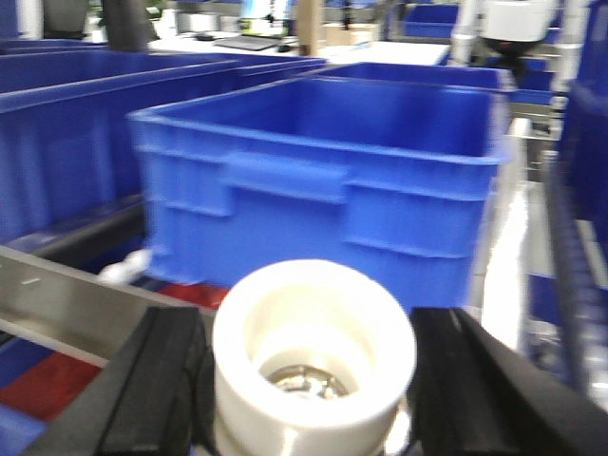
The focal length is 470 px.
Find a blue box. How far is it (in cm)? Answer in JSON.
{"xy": [364, 175], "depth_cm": 35.7}
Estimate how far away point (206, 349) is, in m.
0.112
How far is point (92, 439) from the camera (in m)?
0.070
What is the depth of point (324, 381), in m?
0.112
